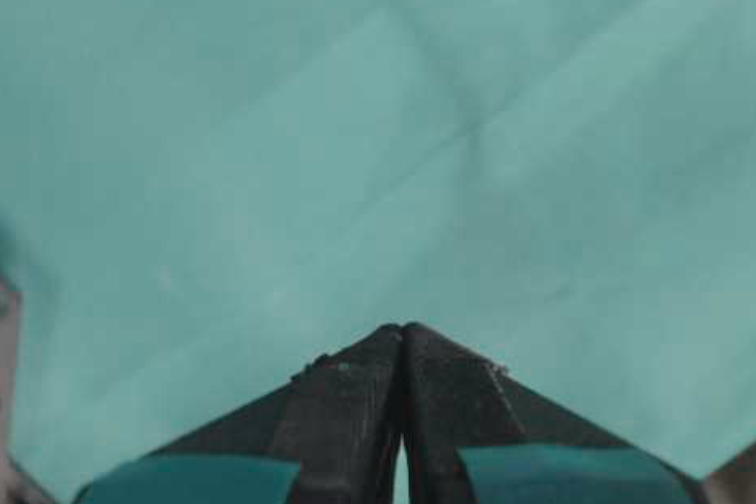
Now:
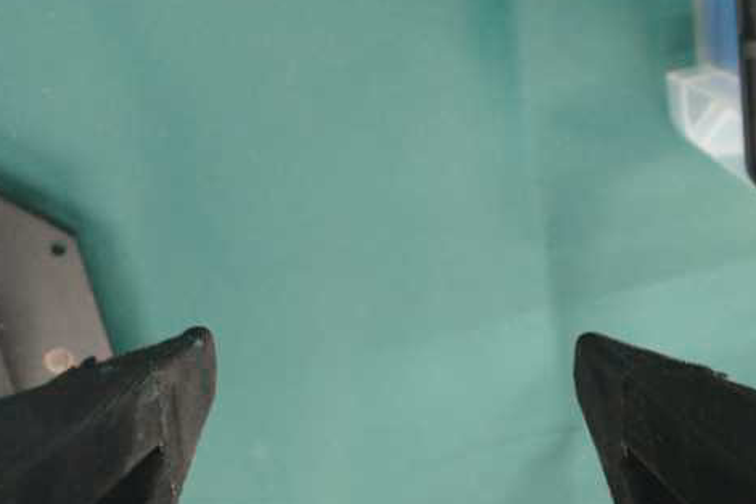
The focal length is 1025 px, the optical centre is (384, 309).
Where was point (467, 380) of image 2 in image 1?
[341, 113]
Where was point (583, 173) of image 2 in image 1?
out of view
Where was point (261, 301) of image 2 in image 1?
[85, 116]
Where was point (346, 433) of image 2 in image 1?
[246, 222]
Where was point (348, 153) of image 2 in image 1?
out of view
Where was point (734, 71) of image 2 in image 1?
out of view
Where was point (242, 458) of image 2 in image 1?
[154, 292]
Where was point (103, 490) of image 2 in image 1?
on the gripper
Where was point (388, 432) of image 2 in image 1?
[288, 202]
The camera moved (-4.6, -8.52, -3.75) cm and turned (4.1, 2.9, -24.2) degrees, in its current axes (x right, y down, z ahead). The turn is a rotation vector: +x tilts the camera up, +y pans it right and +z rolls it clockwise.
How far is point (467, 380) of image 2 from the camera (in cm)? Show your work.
In image 1: (341, 113)
Lens distortion: small
Without the rotation = (341, 113) rotated by (-4.1, -2.9, 24.2) degrees = (359, 175)
Parallax in y = 175 - 380 = -205 px
Pixels from centre = 175 - 309 = -134 px
Depth = (focal length * move down - pixels from centre * move ahead) / parallax = (1025 * (-8.52) - (-134) * (-3.75)) / (-205) = (-8733 - 502.5) / (-205) = -9235.5 / (-205) = 45.1 cm
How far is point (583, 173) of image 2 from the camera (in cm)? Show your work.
In image 1: out of view, so can't triangulate
Depth by eye: about 41.7 cm
